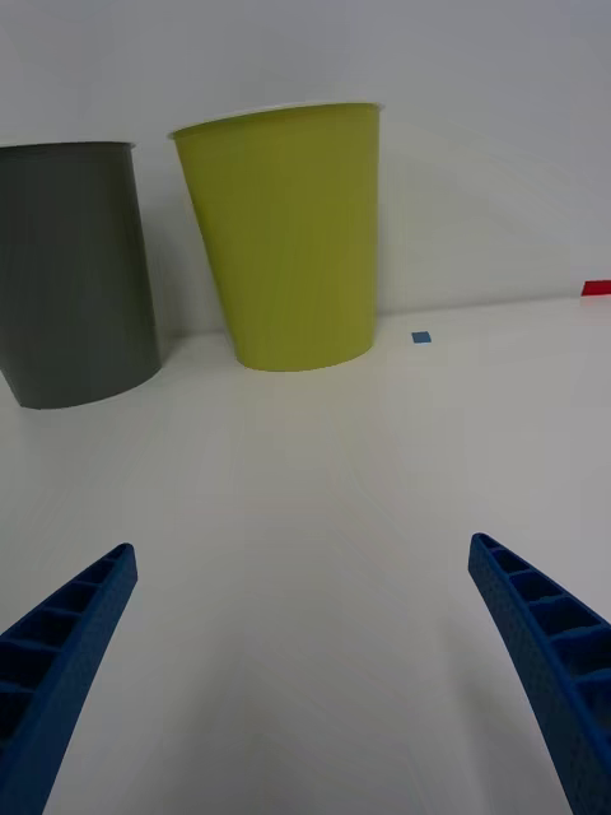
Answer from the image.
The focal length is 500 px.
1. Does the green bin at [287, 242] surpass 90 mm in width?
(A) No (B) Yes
(B)
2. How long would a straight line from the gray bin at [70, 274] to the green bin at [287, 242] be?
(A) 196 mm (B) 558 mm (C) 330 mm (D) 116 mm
(A)
